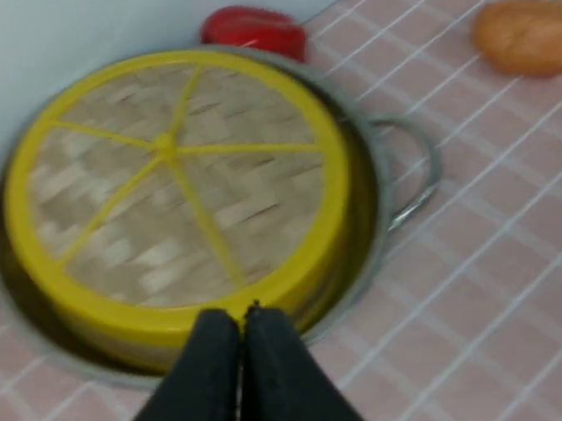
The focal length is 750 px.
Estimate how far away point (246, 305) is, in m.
0.40
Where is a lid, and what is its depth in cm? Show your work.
Position in the image: (177, 184)
Edge pixels: (9, 227), (344, 152)
Size in the image = √((344 - 9)² + (227 - 152)²) = 343 px
Actual size ≈ 20.9 cm
Distance = focal length × actual size / size in the image = 750 × 20.9 / 343 = 45.7 cm
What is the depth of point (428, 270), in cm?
49.5
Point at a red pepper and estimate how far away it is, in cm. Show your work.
Position in the image: (240, 26)
Edge pixels: (205, 21), (306, 40)
Size in the image = √((306 - 205)² + (40 - 21)²) = 103 px
Actual size ≈ 8.0 cm
Distance = focal length × actual size / size in the image = 750 × 8.0 / 103 = 58.3 cm
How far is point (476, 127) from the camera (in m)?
0.56
